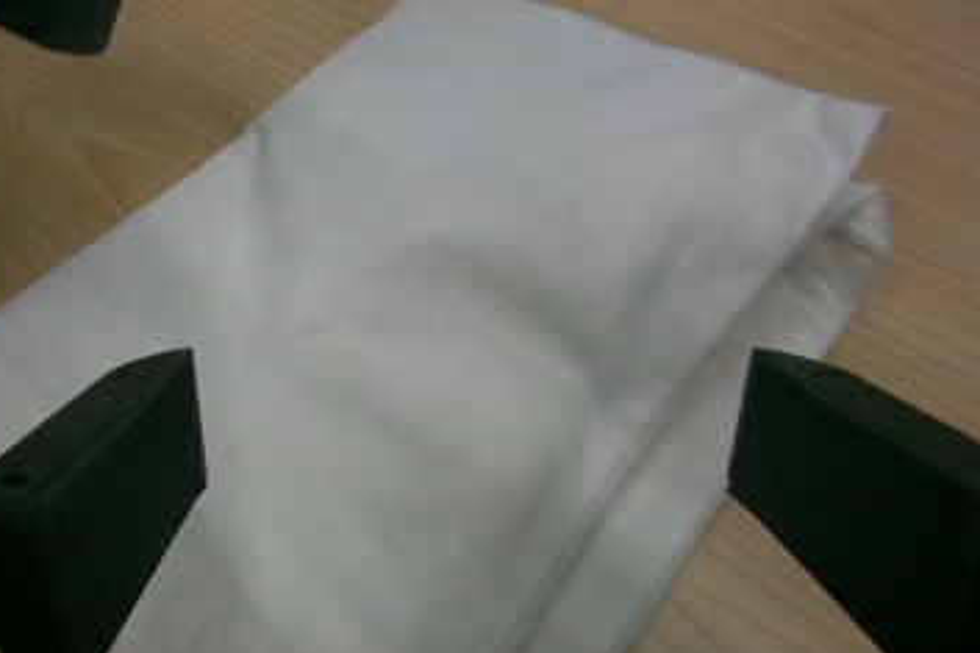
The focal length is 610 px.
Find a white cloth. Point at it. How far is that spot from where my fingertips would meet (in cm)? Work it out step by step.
Where the fingertips would meet: at (463, 368), depth ≈ 11.2 cm
White cloth: at (470, 270), depth ≈ 15.7 cm
Ahead = object depth - fingertip depth = 15.7 - 11.2 = 4.5 cm
Right of the fingertips ≈ 0.6 cm
Down from the fingertips ≈ -2.3 cm
Straight-line distance = √(ahead² + right² + down²) = √(4.5² + 0.6² + (-2.3)²) = 5.1 cm
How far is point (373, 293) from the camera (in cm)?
15.8
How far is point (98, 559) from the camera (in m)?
0.07
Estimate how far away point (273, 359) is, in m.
0.15
